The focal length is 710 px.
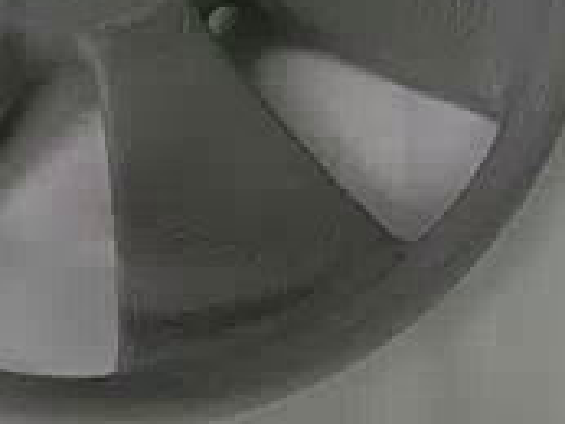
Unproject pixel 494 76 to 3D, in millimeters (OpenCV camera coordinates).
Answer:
(65, -41, 225)

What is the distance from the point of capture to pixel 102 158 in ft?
0.777

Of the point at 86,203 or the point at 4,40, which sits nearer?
the point at 4,40

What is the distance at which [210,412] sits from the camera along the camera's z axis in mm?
183

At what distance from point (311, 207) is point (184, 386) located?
68 millimetres

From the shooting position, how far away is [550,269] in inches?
9.05

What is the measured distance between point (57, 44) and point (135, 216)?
0.181 feet

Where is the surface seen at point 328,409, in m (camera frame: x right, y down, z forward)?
(0.014, 0.063, 0.221)

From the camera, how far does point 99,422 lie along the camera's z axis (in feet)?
0.594

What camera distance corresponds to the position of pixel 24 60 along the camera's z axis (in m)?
0.219

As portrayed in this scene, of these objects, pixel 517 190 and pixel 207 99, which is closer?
pixel 517 190

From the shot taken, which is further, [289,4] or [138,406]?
[289,4]

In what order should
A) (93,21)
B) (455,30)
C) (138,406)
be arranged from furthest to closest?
1. (455,30)
2. (93,21)
3. (138,406)

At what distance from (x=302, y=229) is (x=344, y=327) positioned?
42 millimetres

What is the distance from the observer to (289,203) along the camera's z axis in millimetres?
217

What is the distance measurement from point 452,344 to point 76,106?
0.147 meters

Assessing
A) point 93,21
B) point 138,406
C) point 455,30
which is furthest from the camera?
point 455,30

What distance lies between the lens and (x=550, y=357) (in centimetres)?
22.4

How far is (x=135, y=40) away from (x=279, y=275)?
81mm

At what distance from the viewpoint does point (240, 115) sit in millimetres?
216

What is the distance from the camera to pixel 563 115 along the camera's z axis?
19.8 centimetres

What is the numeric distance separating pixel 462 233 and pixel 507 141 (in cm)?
3.0

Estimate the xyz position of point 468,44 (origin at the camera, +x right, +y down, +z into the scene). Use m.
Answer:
(0.058, -0.052, 0.229)
